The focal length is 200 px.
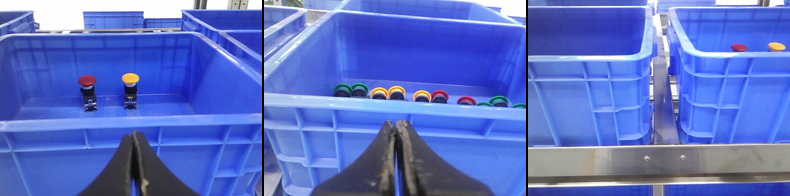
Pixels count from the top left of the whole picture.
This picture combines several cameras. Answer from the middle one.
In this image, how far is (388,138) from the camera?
9.1 centimetres

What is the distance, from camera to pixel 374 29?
423 millimetres

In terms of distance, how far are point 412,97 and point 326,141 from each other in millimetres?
284

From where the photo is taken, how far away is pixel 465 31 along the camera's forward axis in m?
0.43

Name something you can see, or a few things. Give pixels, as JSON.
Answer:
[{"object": "crate wall", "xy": [387, 118]}]

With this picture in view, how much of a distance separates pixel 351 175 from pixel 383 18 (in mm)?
390

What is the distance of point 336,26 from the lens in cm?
40.6

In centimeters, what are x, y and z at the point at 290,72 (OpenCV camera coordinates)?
(-11.9, -1.9, 23.2)

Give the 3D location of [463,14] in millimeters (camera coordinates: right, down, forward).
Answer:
(245, -270, 724)

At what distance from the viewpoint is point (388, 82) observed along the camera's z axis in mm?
488

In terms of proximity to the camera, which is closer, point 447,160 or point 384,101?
point 384,101

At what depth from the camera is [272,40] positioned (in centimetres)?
28.7

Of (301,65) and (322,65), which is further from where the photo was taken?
(322,65)

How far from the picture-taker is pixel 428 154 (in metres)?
0.08

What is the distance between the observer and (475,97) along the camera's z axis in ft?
1.55

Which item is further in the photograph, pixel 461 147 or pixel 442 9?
pixel 442 9

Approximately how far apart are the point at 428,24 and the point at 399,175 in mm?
363

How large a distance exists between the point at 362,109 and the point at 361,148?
0.164 ft
